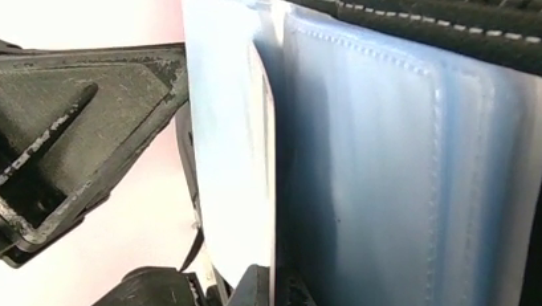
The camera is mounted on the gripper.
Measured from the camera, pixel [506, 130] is 7.9 cm away.
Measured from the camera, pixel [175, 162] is 71.2 cm away.
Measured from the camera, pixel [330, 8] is 12.8 cm away.
